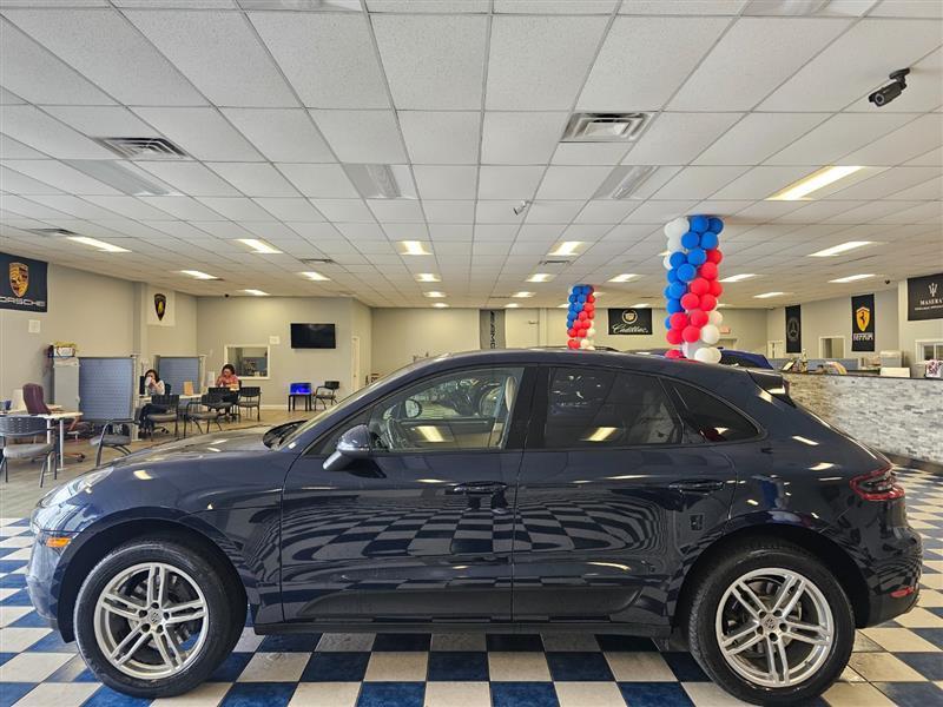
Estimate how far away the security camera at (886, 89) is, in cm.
294.3
